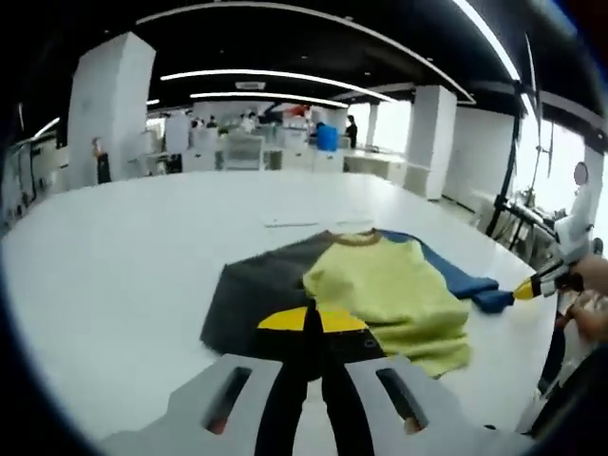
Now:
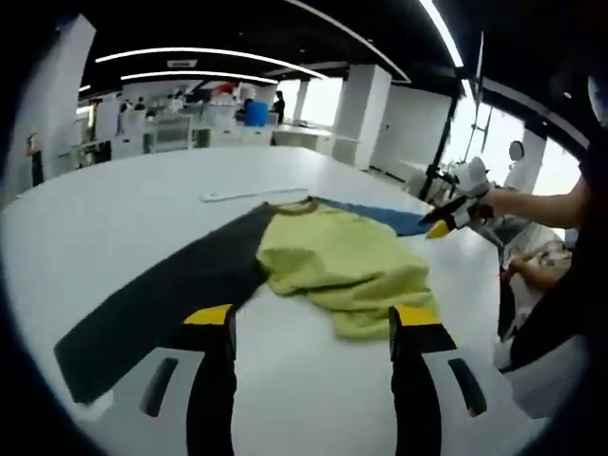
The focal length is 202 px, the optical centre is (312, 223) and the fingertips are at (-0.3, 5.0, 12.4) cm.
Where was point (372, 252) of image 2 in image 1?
[415, 294]
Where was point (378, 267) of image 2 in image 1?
[414, 310]
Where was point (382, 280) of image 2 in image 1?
[415, 324]
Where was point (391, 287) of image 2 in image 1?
[423, 332]
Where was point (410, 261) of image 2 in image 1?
[450, 307]
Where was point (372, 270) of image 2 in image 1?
[407, 313]
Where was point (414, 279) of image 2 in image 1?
[450, 326]
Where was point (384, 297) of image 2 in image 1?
[413, 342]
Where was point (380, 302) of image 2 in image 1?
[408, 347]
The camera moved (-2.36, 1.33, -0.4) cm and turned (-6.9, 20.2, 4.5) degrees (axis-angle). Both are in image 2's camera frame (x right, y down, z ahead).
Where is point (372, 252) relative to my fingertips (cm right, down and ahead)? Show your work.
Match in image 1: (415, 294)
Lens distortion: too large to triangulate
Depth ≈ 24.6 cm
Right of the camera ≈ 7.7 cm
Down from the camera ≈ 3.7 cm
Offset = (right, down, depth) - fingertips = (7.7, 3.7, 24.6) - (-0.3, 5.0, 12.4) = (8.0, -1.3, 12.2) cm
Between the fingers? no
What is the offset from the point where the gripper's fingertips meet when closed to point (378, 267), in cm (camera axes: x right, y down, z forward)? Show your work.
Match in image 1: (414, 310)
Lens distortion: too large to triangulate
Depth ≈ 22.1 cm
Right of the camera ≈ 7.7 cm
Down from the camera ≈ 5.1 cm
Offset = (right, down, depth) - fingertips = (7.7, 5.1, 22.1) - (-0.3, 5.0, 12.4) = (8.0, 0.1, 9.7) cm
Between the fingers? no
